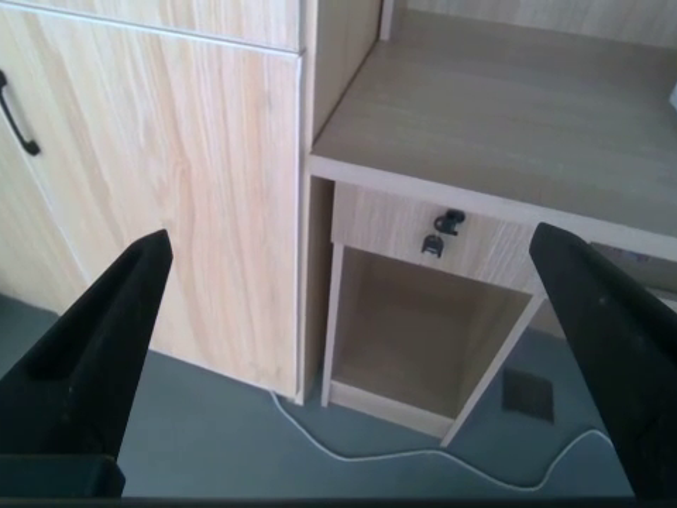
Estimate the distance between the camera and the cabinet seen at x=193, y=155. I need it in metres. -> 0.531 metres
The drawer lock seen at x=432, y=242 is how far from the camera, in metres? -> 0.518 metres
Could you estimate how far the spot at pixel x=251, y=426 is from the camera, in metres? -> 0.913 metres
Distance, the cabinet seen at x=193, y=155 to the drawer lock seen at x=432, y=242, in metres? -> 0.288 metres
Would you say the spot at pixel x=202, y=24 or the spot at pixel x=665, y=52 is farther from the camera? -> the spot at pixel x=665, y=52
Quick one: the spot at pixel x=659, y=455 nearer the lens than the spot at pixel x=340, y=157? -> yes
